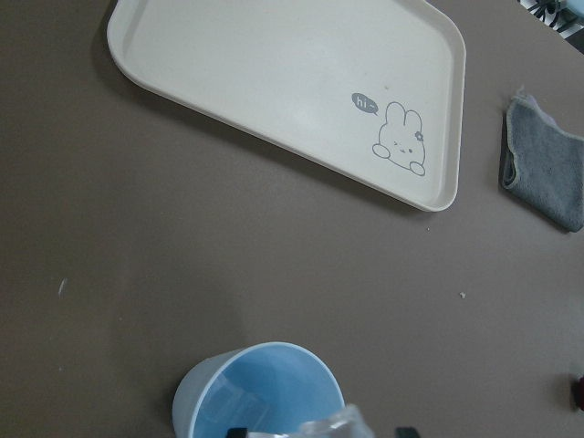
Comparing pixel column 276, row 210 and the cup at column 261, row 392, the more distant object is pixel column 276, row 210.
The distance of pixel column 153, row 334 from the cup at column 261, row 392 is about 7.4 centimeters.
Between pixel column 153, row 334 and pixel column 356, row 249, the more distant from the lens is pixel column 356, row 249.
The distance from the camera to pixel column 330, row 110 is 35.2 centimeters.
